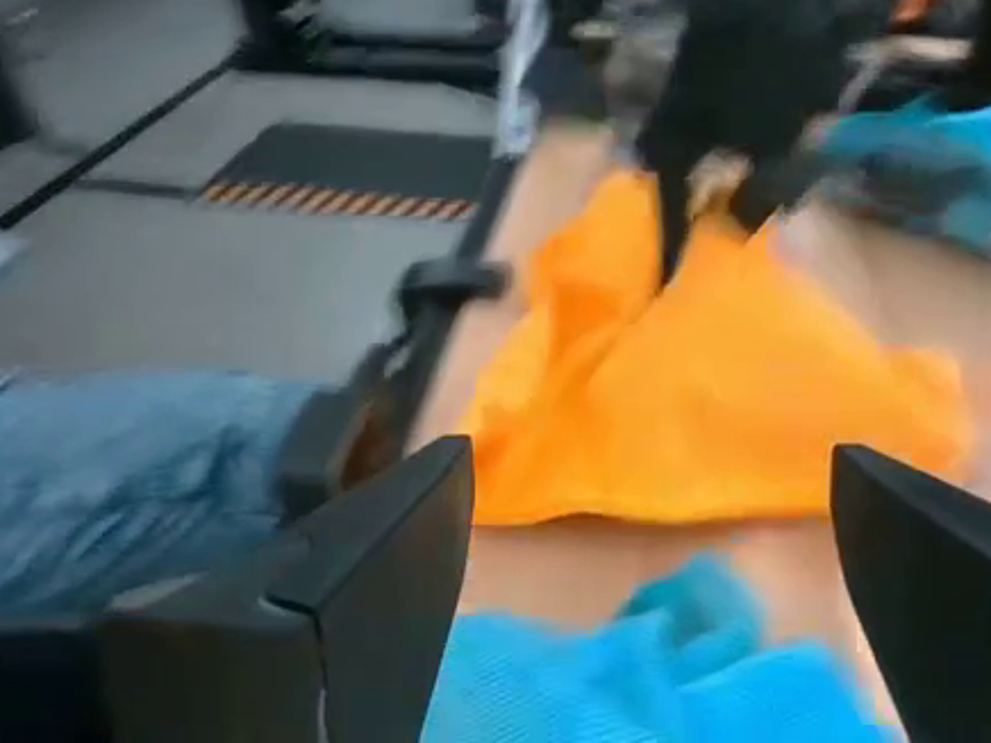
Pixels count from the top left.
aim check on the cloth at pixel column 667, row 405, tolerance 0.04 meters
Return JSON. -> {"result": false}
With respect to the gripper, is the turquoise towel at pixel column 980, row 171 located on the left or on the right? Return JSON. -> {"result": "right"}
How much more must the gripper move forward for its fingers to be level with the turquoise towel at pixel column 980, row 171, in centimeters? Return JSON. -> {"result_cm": 32.1}
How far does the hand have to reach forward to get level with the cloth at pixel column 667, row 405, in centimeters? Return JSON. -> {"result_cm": 18.2}
